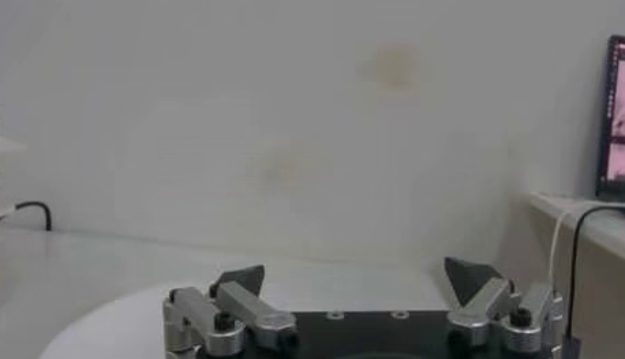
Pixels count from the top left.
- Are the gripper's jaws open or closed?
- The gripper's jaws are wide open.
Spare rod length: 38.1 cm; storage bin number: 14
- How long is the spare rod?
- The spare rod is listed as 38.1 cm long.
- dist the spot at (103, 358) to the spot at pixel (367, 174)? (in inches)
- 17.2 inches
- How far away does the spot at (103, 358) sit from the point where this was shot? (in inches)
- 16.5 inches
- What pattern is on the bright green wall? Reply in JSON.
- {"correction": "The wall is pale grey or off-white, not bright green", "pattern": "none, just a couple of faint brownish stains"}
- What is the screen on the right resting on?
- The screen appears to be on a pale shelf or ledge.
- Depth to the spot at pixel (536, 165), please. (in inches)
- 27.7 inches
